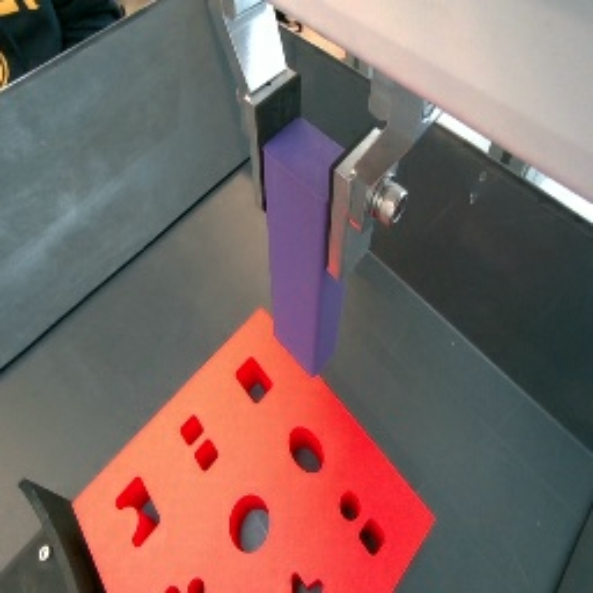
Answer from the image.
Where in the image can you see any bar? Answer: [302, 267]
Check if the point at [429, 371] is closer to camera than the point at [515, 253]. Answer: No.
